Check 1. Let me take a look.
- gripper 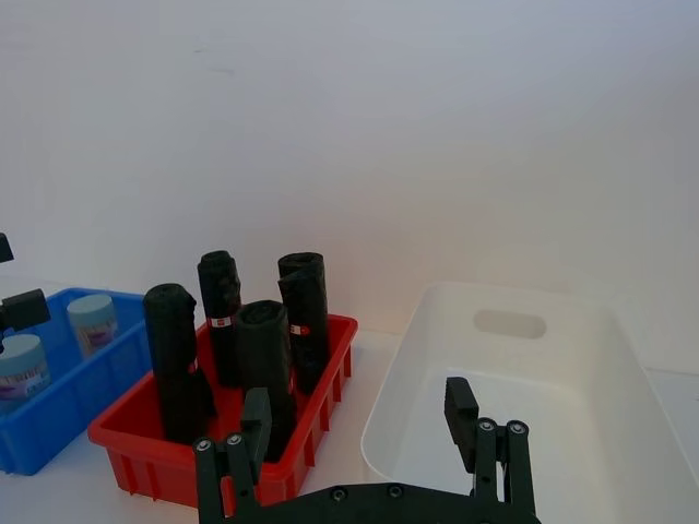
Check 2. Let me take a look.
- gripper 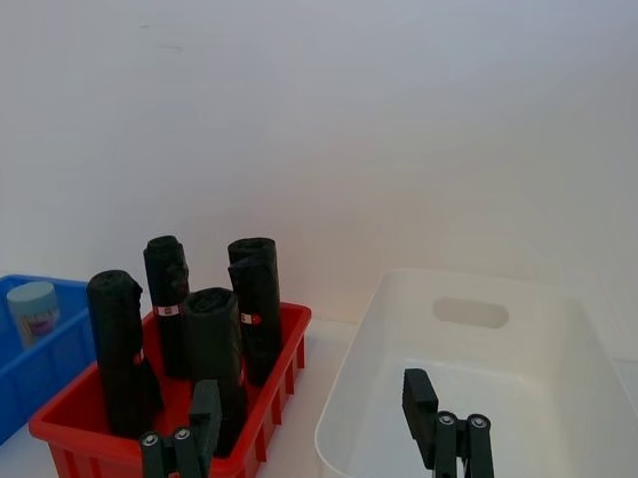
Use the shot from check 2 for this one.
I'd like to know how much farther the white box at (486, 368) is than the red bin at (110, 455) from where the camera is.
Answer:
18.3 cm.
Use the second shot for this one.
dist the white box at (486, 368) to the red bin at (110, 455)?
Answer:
38.3 cm.
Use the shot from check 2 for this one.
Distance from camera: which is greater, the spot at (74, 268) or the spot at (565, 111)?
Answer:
The spot at (74, 268).
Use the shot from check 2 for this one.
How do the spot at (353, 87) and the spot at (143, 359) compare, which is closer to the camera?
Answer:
The spot at (143, 359).
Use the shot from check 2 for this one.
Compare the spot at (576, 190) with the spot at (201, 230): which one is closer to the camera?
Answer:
The spot at (576, 190).
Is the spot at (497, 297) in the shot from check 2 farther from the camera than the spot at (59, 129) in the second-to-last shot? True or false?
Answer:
False.
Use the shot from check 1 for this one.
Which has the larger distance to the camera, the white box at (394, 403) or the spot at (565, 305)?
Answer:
The spot at (565, 305).
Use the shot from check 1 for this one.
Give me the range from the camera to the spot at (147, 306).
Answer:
36.0 cm.
